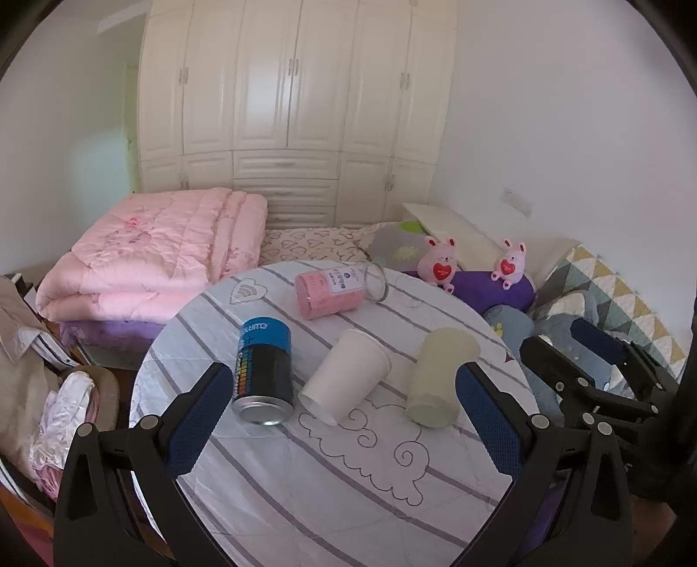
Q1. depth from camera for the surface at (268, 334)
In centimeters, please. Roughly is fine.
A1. ~29 centimeters

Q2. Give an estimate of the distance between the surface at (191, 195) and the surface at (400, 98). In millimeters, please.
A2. ~1561 millimeters

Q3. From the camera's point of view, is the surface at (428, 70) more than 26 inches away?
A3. Yes

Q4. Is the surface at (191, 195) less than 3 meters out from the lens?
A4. Yes

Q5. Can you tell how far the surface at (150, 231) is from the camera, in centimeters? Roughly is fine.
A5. ~90 centimeters

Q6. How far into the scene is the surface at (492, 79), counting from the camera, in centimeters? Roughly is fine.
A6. ~110 centimeters

